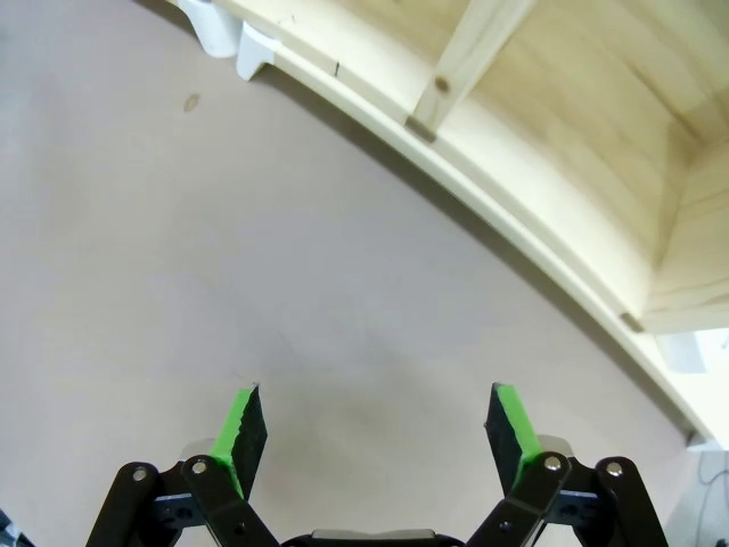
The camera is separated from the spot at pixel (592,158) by 24.4 centimetres.
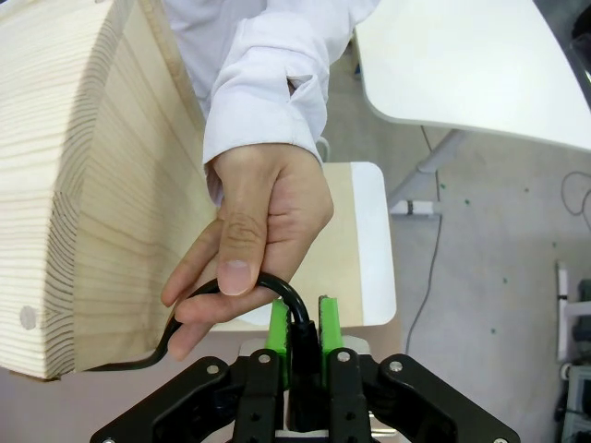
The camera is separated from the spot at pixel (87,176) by 11.3 centimetres.
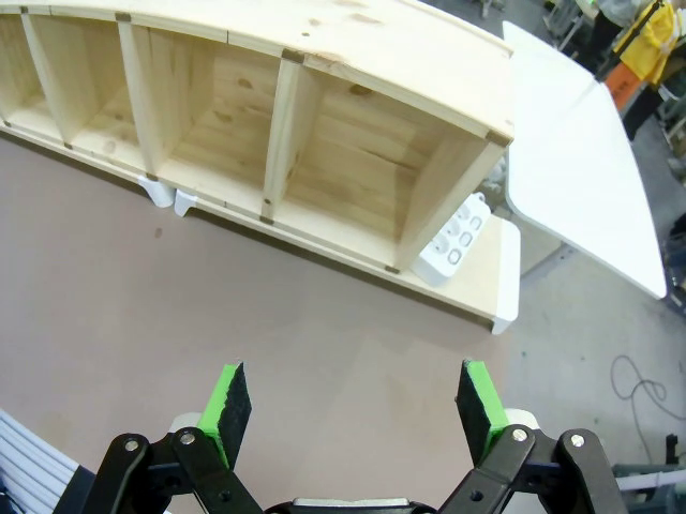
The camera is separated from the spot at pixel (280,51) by 29.7 centimetres.
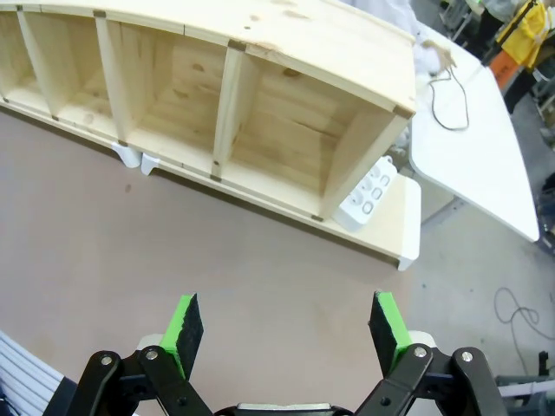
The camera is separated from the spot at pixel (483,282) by 179.7 centimetres.
